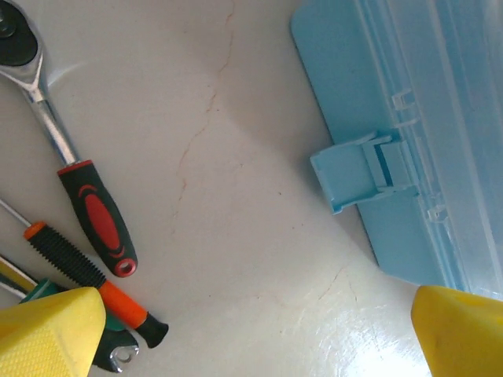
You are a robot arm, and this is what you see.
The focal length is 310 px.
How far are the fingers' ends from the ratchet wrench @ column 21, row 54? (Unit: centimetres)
15.7 cm

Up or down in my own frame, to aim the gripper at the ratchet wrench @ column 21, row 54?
up

